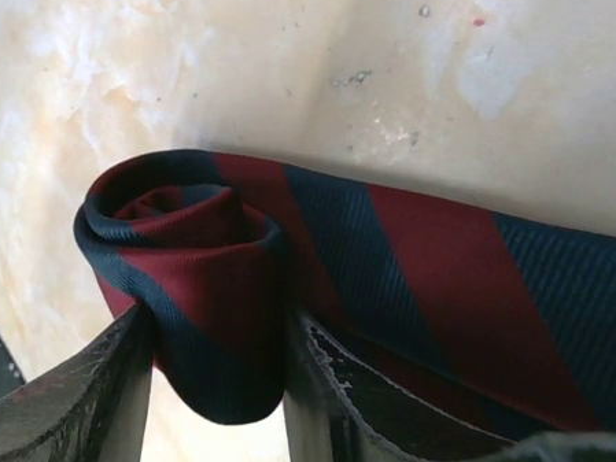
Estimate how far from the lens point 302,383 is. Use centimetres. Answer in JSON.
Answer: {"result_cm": 10.7}
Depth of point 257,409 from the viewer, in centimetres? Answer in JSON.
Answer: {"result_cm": 14.2}
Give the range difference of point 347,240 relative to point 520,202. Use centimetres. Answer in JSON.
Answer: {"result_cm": 2.1}
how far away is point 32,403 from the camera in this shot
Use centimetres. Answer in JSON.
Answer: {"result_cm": 8.0}
